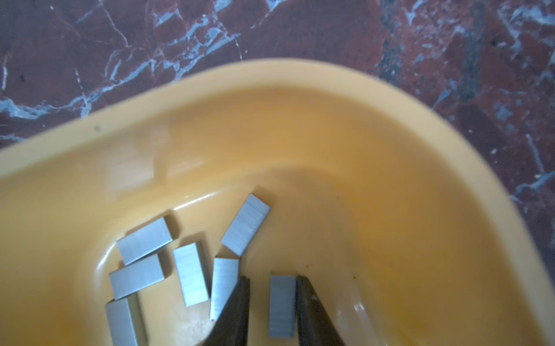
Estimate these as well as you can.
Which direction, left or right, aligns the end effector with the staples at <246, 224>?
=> left
